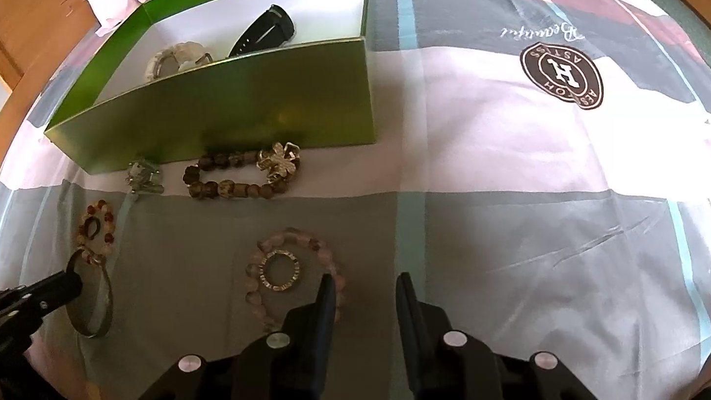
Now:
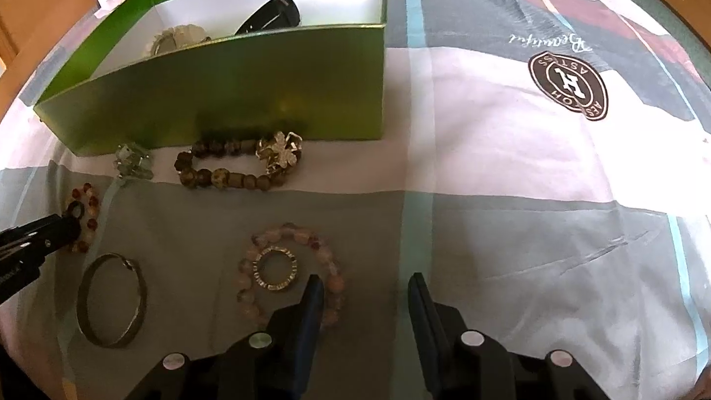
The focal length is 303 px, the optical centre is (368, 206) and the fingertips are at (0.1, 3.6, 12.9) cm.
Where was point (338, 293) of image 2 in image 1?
[338, 292]
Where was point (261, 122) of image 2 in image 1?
[262, 134]
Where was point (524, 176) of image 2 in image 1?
[517, 171]
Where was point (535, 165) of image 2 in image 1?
[528, 158]
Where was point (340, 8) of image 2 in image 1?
[332, 16]
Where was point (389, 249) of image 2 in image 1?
[386, 248]
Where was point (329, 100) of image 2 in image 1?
[322, 111]
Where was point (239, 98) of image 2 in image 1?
[238, 114]
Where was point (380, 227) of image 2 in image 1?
[376, 228]
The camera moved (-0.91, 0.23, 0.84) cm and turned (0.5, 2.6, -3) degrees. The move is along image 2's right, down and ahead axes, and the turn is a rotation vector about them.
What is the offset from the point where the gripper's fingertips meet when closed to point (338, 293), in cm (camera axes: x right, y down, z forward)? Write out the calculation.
In image 1: (338, 292)
Lens distortion: small
With the camera's turn undone = (338, 292) rotated by (-0.5, -2.6, 3) degrees = (319, 293)
Parallax in x = 319 − 338 = -19 px
Pixels from centre = 319 − 368 = -49 px
Depth = (focal length × move right − pixels from centre × move ahead) / parallax = (303 × (-0.91) − (-49) × 0.84) / (-19) = (-275.73 − (-41.16)) / (-19) = -234.57 / (-19) = 12.3 cm
Right of the camera = (x − centre x) × depth / focal length = (338 − 368) × 12.3 / 303 = -1.2 cm
Down from the camera = (y − centre y) × depth / focal length = (293 − 206) × 12.3 / 303 = 3.5 cm
From the fingertips = (right, down, depth) − fingertips = (-1.2, 3.5, 12.3) − (0.1, 3.6, 12.9) = (-1.3, -0.1, -0.6) cm
If I closed now, would that point be between the fingertips? yes
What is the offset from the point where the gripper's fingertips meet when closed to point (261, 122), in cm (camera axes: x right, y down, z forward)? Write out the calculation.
In image 1: (262, 134)
Lens distortion: small
With the camera's turn undone = (262, 134) rotated by (-0.5, -2.6, 3) degrees = (250, 130)
Parallax in x = 250 − 261 = -11 px
Pixels from centre = 250 − 368 = -118 px
Depth = (focal length × move right − pixels from centre × move ahead) / parallax = (303 × (-0.91) − (-118) × 0.84) / (-11) = (-275.73 − (-99.12)) / (-11) = -176.61 / (-11) = 16.1 cm
Right of the camera ≈ -6.1 cm
Down from the camera ≈ -4.8 cm
From the fingertips = (right, down, depth) − fingertips = (-6.1, -4.8, 16.1) − (0.1, 3.6, 12.9) = (-6.2, -8.4, 3.2) cm
If I closed now, would that point be between the fingertips? no
